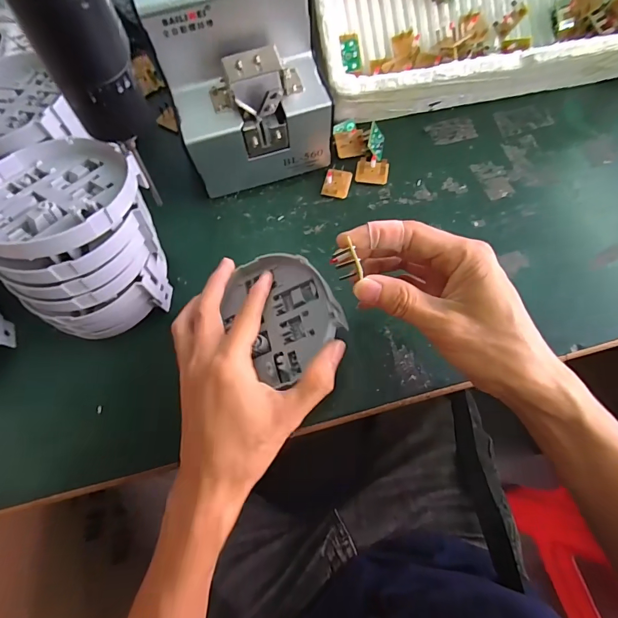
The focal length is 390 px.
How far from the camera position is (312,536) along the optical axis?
1.494 ft

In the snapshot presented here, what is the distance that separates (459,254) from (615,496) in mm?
186

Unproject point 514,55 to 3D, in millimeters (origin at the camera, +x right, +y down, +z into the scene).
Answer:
(179, -220, 339)

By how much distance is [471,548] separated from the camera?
17.04 inches

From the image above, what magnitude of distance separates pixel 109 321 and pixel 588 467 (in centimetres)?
35.2

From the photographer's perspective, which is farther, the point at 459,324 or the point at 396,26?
the point at 396,26

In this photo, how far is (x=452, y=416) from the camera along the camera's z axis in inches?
20.34

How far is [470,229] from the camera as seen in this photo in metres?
0.356

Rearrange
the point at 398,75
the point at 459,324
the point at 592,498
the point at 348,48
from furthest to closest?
1. the point at 348,48
2. the point at 398,75
3. the point at 592,498
4. the point at 459,324

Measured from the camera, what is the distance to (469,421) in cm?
51.8

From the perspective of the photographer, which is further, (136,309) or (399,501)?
(399,501)

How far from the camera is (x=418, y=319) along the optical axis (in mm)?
235

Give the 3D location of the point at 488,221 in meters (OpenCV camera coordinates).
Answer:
(0.165, -0.080, 0.358)

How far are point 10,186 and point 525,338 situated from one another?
0.348 meters

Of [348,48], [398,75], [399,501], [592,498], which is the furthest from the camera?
[399,501]

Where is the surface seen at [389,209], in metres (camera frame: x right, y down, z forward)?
(0.076, -0.094, 0.369)

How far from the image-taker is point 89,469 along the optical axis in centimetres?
37.2

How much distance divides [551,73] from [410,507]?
1.536ft

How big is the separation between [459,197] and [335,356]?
0.216 metres

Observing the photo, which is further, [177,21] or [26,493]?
[26,493]

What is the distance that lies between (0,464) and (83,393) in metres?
0.082

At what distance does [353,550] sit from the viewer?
0.441 metres

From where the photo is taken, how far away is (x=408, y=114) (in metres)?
0.401
